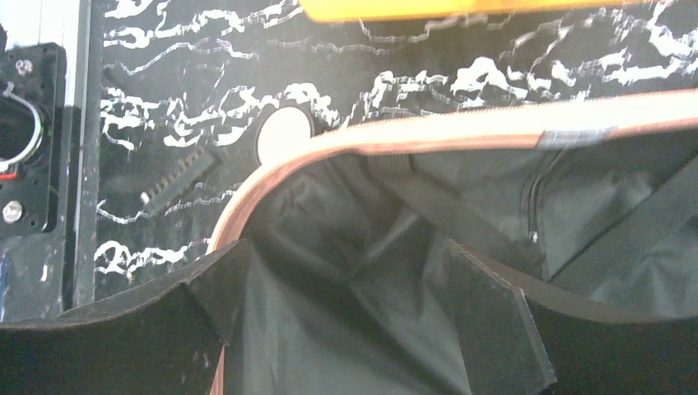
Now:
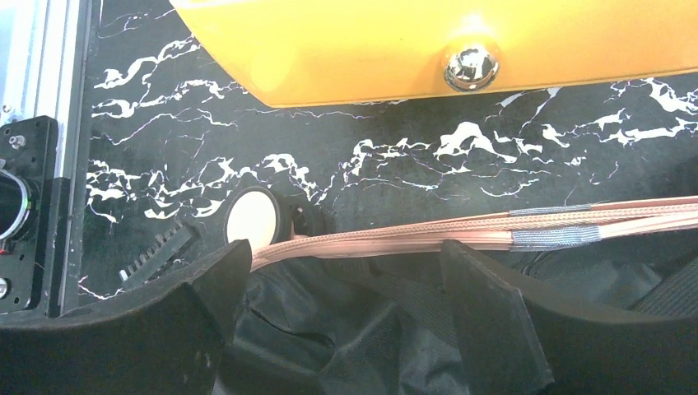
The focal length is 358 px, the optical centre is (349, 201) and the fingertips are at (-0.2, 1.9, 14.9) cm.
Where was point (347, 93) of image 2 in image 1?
[383, 7]
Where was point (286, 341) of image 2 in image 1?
[322, 241]
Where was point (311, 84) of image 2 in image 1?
out of view
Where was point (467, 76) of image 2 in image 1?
out of view
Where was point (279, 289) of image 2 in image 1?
[321, 186]
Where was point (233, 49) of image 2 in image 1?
out of view
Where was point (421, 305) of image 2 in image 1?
[442, 213]
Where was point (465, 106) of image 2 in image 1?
[481, 43]
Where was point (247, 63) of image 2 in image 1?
out of view
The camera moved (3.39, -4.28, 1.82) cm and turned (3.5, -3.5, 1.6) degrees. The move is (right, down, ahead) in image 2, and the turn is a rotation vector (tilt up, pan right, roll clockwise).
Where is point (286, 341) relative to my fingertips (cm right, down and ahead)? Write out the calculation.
Same point in image 1: (322, 241)
Lens distortion: small
Without the rotation = (322, 241) rotated by (-3.5, 3.5, -1.6) degrees = (345, 264)
Parallax in y = 264 - 341 = -77 px
Pixels from centre = 264 - 201 = 63 px
Depth = (focal length * move down - pixels from centre * move ahead) / parallax = (358 * (-4.28) - 63 * 1.82) / (-77) = (-1532.24 - 114.66) / (-77) = -1646.9 / (-77) = 21.4 cm
Right of the camera = (x - centre x) * depth / focal length = (286 - 349) * 21.4 / 358 = -3.8 cm
Down from the camera = (y - centre y) * depth / focal length = (341 - 201) * 21.4 / 358 = 8.4 cm
From the fingertips = (right, down, depth) - fingertips = (-3.8, 8.4, 21.4) - (-0.2, 1.9, 14.9) = (-3.6, 6.5, 6.5) cm
Between the fingers? no
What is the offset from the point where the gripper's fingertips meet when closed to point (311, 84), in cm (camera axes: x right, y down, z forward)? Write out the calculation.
Same point in image 1: out of view, so can't triangulate
Estimated depth ~ 17.3 cm
Right of the camera = (x - centre x) * depth / focal length = (311 - 349) * 17.3 / 358 = -1.8 cm
Down from the camera = (y - centre y) * depth / focal length = (84 - 201) * 17.3 / 358 = -5.7 cm
From the fingertips = (right, down, depth) - fingertips = (-1.8, -5.7, 17.3) - (-0.2, 1.9, 14.9) = (-1.6, -7.6, 2.4) cm
Between the fingers? no
